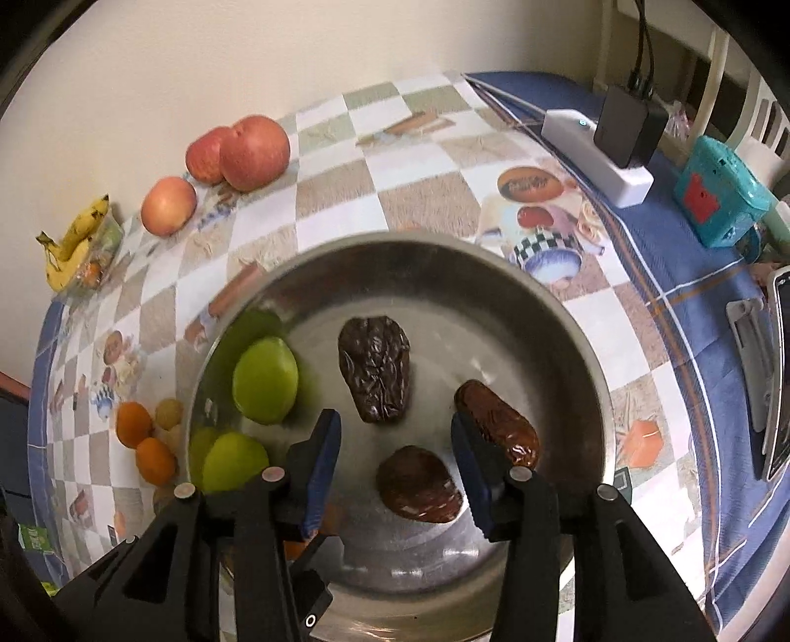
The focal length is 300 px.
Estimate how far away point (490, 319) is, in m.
0.16
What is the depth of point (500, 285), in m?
0.15
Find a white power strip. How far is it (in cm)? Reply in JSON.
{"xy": [569, 130], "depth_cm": 18.8}
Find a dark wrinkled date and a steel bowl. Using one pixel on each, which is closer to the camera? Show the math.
Dark wrinkled date: pixel (371, 346), depth: about 14.4 cm
Steel bowl: pixel (475, 317), depth: about 16.6 cm
Depths: 14.4 < 16.6
Closer: dark wrinkled date
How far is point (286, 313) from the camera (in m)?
0.18
